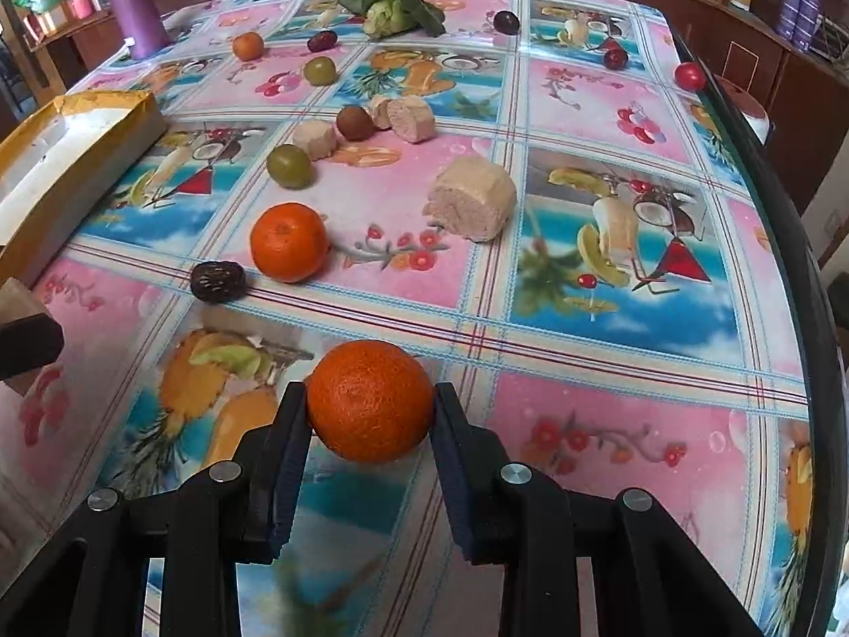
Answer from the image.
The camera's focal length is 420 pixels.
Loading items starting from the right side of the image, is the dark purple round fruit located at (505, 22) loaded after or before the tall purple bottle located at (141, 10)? before
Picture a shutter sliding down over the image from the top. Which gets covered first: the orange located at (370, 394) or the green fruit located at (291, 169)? the green fruit
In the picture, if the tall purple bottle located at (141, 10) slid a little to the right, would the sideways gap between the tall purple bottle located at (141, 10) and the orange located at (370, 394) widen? no
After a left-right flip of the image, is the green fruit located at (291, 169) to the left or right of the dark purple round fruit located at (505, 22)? right
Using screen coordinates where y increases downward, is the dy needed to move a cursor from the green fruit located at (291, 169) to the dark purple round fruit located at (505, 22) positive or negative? negative
